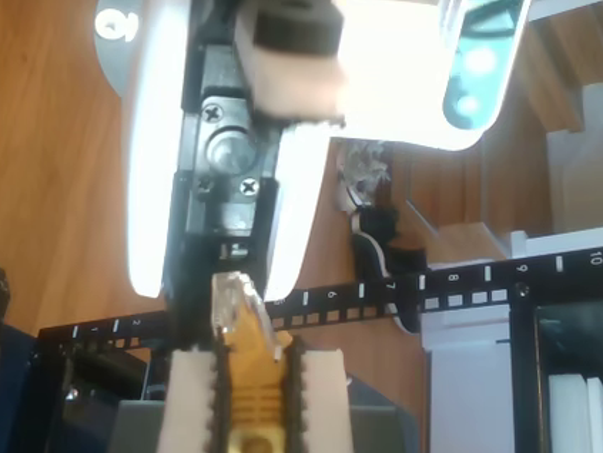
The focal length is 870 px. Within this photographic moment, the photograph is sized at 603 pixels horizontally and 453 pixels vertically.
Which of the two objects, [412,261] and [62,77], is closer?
[62,77]

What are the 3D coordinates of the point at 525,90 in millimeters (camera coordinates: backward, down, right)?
(-4234, -660, 1080)

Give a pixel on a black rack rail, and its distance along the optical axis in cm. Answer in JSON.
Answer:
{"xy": [483, 281], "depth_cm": 56.7}

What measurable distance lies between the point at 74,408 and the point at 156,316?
11.3cm

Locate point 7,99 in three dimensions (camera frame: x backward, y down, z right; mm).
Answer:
(-1913, -285, -656)

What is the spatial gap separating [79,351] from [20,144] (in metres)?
1.304

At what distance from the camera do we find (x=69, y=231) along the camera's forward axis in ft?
6.653

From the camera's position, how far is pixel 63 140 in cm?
204.8

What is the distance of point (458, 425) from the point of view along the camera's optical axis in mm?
2878

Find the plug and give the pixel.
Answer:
[238, 308]

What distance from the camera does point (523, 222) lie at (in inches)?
153.38

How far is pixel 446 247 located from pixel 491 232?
178mm

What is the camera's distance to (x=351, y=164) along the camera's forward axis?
3.064 m

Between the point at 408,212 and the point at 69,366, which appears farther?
the point at 408,212

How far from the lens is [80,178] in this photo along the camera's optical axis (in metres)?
2.082

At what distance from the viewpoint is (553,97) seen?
423.5 cm

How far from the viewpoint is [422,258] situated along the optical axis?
126.73 inches

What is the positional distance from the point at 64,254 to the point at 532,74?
2829mm

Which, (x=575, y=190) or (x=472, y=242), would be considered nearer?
(x=472, y=242)
